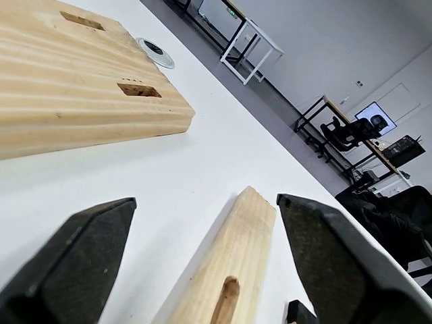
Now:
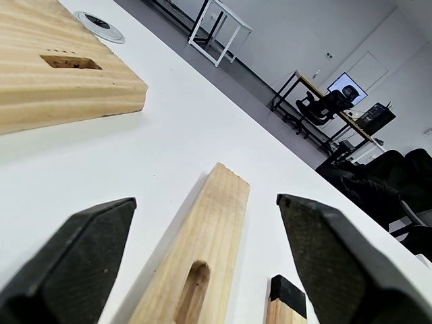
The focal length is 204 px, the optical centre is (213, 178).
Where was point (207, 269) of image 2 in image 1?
[237, 285]
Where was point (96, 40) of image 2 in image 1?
[157, 69]
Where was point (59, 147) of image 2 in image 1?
[124, 161]
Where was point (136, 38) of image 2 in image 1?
[183, 64]
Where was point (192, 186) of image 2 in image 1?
[223, 205]
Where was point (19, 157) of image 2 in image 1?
[95, 167]
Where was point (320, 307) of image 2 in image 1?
on the gripper
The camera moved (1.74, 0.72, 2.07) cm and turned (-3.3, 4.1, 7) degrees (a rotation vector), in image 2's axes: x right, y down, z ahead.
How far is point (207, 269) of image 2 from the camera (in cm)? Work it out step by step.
Same point in image 1: (237, 285)
Lens distortion: small
Without the rotation = (237, 285) rotated by (3.3, -4.1, -7) degrees = (234, 267)
Disparity in x = 234 − 207 = 27 px
Pixels from centre = 234 − 213 = 21 px
Depth = (focal length × move right − pixels from centre × move ahead) / disparity = (204 × 1.74 − 21 × 2.07) / 27 = (354.96 − 43.47) / 27 = 311.49 / 27 = 11.5 cm
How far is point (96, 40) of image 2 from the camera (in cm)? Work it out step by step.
Same point in image 1: (157, 69)
Lens distortion: small
Without the rotation = (157, 69) rotated by (3.3, -4.1, -7) degrees = (124, 59)
Disparity in x = 124 − 96 = 28 px
Pixels from centre = 124 − 213 = -89 px
Depth = (focal length × move right − pixels from centre × move ahead) / disparity = (204 × 1.74 − (-89) × 2.07) / 28 = (354.96 − (-184.23)) / 28 = 539.19 / 28 = 19.3 cm
